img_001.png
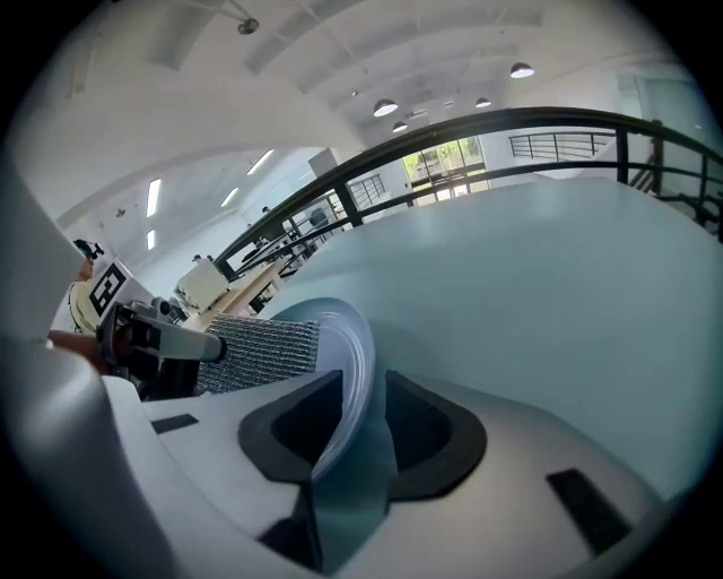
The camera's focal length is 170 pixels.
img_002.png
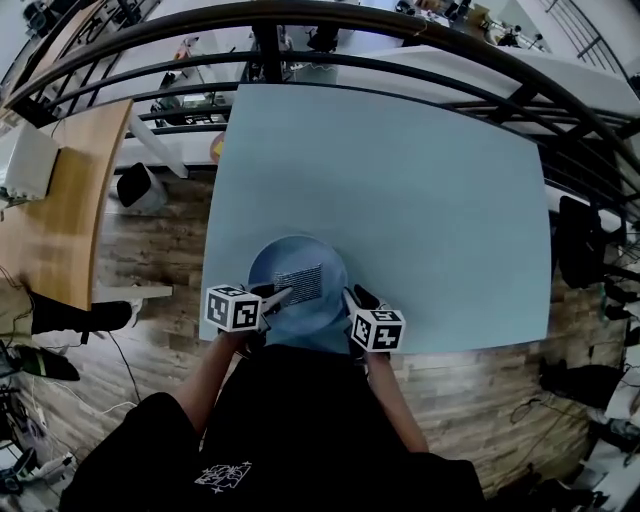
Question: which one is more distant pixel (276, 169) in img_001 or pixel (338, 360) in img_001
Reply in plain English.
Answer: Pixel (276, 169) in img_001 sits farther back.

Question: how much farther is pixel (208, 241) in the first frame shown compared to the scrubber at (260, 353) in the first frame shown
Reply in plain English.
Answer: By about 409.7cm.

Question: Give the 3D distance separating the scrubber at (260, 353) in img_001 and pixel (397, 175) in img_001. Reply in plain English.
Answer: The distance is about 742.6cm.

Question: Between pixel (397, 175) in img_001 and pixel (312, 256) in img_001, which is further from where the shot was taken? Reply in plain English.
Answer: Pixel (397, 175) in img_001 is further.

